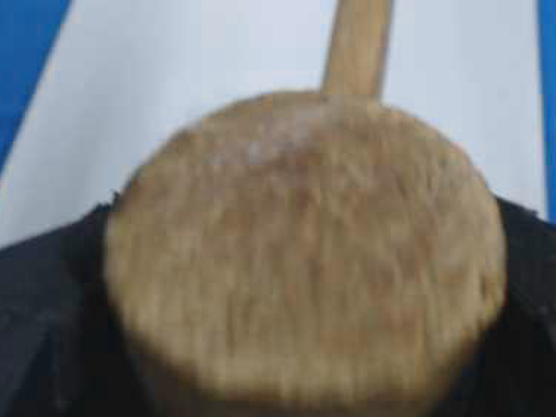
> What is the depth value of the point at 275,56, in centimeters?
Around 43.1 cm.
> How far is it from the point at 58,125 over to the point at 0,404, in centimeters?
I'd say 33.8 cm.
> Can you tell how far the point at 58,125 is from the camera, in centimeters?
Estimated at 41.8 cm.
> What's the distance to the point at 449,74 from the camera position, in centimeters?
Depth: 41.5 cm.
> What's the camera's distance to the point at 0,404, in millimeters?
The camera is 92 mm from the point at 0,404.
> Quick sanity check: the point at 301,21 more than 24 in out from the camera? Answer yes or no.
no
